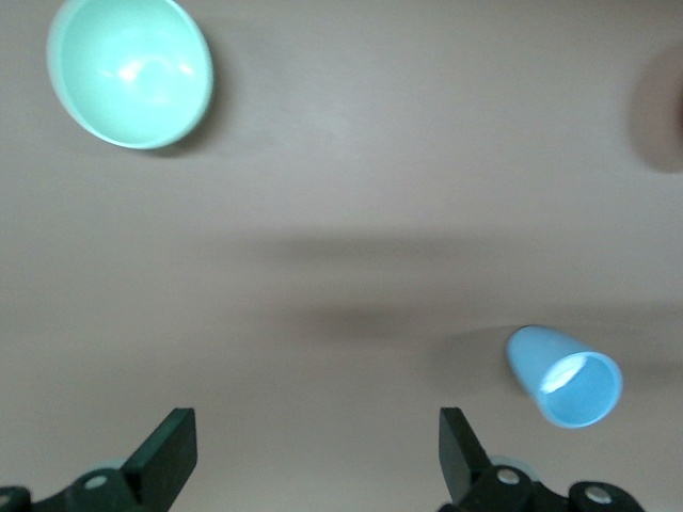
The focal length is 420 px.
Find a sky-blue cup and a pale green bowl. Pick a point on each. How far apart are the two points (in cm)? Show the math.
Sky-blue cup: pixel (544, 351), depth: about 40.8 cm
Pale green bowl: pixel (131, 69), depth: about 39.8 cm
Difference in the image plane: about 49.0 cm
Depth difference = 40.8 - 39.8 = 1.0 cm
Total distance = sqrt(difference in the image plane^2 + depth difference^2) = sqrt(49.0^2 + 1.0^2) = 49.0 cm
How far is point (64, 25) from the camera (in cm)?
35.5
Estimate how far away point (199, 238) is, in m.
0.450
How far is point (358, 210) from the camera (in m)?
0.451
